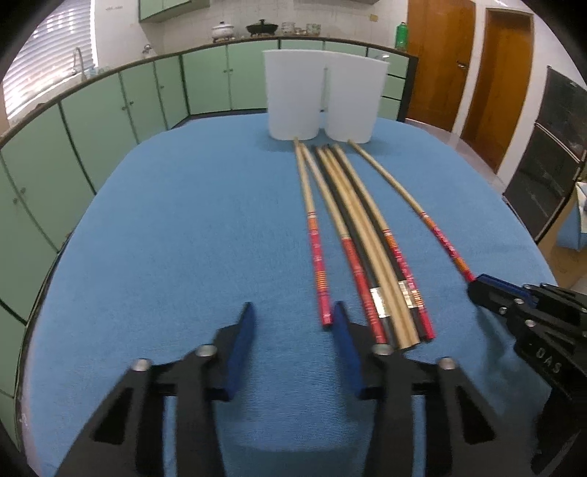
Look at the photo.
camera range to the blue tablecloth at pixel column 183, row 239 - 6 inches
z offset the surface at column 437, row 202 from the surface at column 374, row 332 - 3 inches
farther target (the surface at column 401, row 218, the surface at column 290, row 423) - The surface at column 401, row 218
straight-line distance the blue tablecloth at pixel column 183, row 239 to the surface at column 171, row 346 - 3 inches
